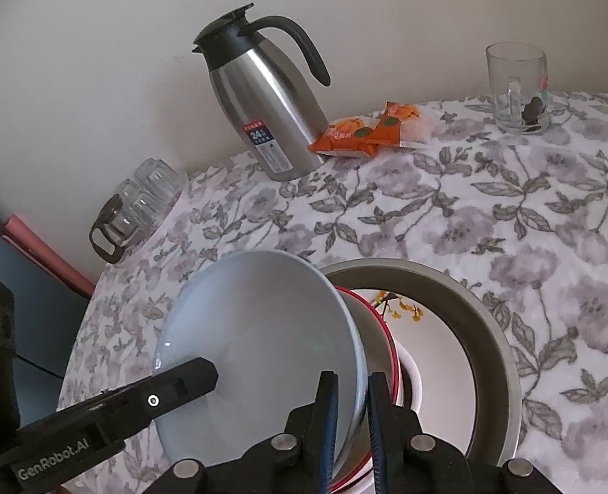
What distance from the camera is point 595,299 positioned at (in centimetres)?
18.5

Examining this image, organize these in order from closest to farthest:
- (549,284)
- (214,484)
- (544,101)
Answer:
(214,484) → (549,284) → (544,101)

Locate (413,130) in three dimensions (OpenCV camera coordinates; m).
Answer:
(0.138, -0.158, 0.386)

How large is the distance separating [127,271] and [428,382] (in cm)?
65.0

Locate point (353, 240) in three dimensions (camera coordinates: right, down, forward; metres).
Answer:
(0.055, -0.008, 0.358)

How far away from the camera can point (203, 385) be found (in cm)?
14.5

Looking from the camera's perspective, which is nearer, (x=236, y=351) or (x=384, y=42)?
(x=236, y=351)

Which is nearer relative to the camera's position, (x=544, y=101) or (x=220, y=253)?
(x=544, y=101)

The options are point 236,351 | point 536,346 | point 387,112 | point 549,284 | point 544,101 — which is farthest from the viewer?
point 387,112

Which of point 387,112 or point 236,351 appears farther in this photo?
point 387,112

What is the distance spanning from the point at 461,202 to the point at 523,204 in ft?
0.230

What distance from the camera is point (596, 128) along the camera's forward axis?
28.3 cm

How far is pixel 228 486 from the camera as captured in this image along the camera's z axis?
0.194 feet

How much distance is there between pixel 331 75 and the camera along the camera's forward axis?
513 mm

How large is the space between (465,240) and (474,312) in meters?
0.122

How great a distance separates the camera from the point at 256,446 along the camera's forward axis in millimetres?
70

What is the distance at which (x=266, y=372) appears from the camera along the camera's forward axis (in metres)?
0.146

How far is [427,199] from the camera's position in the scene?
0.344 m

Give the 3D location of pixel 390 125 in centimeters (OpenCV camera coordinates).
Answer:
(11.0, -16.8, 40.0)

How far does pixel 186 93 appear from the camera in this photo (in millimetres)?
587

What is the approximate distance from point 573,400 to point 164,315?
0.513 m

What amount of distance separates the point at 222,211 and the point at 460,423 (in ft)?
1.596

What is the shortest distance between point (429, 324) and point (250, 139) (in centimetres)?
36.9
